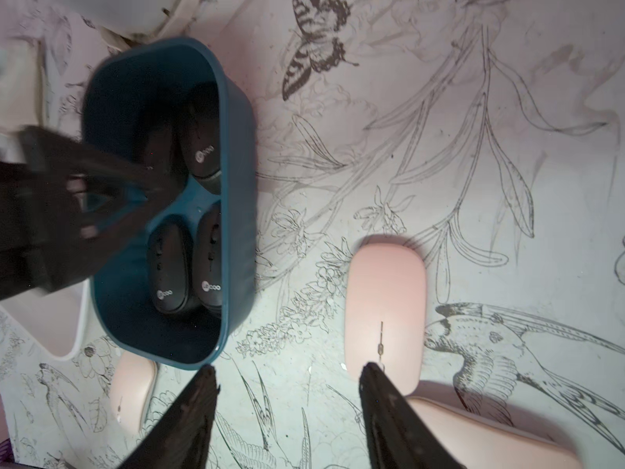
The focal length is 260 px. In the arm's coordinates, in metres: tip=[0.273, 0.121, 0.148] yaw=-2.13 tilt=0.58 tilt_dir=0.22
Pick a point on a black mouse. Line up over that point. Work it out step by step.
Black mouse: at (199, 118)
Going straight down, the gripper lands at: (354, 292)
Error right in the picture ≈ -0.138 m
Error up in the picture ≈ 0.135 m
Picture right, in the arm's axes = (cos(yaw), sin(yaw)) = (cos(-2.13), sin(-2.13)) = (-0.531, -0.848)
Picture up, in the arm's axes = (-sin(yaw), cos(yaw)) = (0.848, -0.531)
Move = error right × picture right + error up × picture up = -0.138 × (-0.531, -0.848) + 0.135 × (0.848, -0.531) = (0.188, 0.045) m
Target = tip + move = (0.273, 0.121) + (0.188, 0.045) = (0.461, 0.166) m
Distance to move = √(0.188² + 0.045²) = 0.193 m
Lined up before the move (within 0.02 m)? 0.193 ≥ 0.02, so no
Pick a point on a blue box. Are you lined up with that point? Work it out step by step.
Blue box: at (155, 72)
Going straight down, the gripper lands at: (354, 292)
Error right in the picture ≈ -0.177 m
Error up in the picture ≈ 0.175 m
Picture right, in the arm's axes = (cos(yaw), sin(yaw)) = (cos(-2.13), sin(-2.13)) = (-0.531, -0.848)
Picture up, in the arm's axes = (-sin(yaw), cos(yaw)) = (0.848, -0.531)
Move = error right × picture right + error up × picture up = -0.177 × (-0.531, -0.848) + 0.175 × (0.848, -0.531) = (0.242, 0.057) m
Target = tip + move = (0.273, 0.121) + (0.242, 0.057) = (0.515, 0.178) m
Distance to move = √(0.242² + 0.057²) = 0.249 m
Lined up (within 0.02 m)? 0.249 ≥ 0.02, so no
